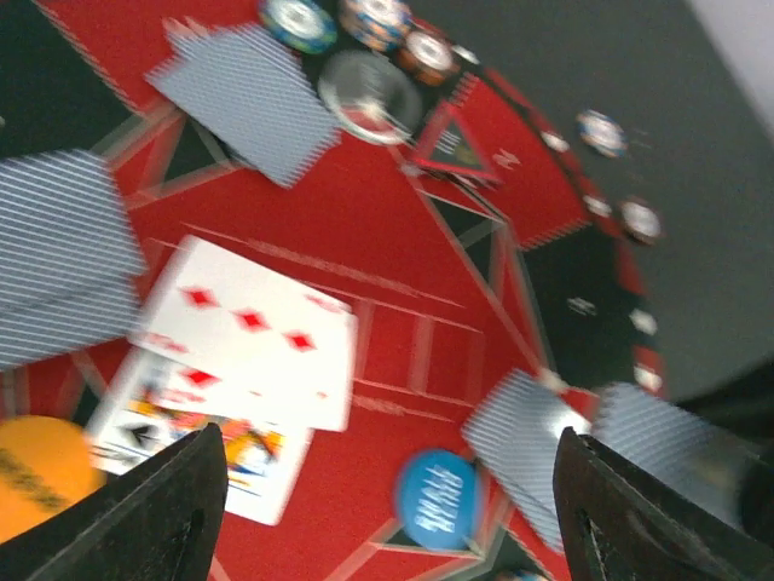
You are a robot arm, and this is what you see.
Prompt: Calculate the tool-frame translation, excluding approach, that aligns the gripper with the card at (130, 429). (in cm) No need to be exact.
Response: In gripper coordinates, pointing the fingers straight at the card at (130, 429) calls for a shift of 11 cm to the left and 7 cm down.

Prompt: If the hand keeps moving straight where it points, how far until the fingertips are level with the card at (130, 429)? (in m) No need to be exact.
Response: I'd say 0.08 m.

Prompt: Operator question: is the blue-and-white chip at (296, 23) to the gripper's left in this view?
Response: Yep.

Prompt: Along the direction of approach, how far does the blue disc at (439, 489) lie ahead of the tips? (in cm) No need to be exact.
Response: That'd be 11 cm.

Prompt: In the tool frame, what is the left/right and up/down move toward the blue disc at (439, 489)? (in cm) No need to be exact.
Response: The in-plane displacement from the gripper axis to the blue disc at (439, 489) amounts to 2 cm to the right and 13 cm down.

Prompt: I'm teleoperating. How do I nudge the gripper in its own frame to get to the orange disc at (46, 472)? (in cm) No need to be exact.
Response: Move 14 cm to the left, 7 cm down and 6 cm forward.

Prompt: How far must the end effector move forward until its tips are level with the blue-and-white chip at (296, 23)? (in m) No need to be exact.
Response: 0.26 m along the approach axis.

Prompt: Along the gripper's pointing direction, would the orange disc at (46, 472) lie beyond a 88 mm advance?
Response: Nope.

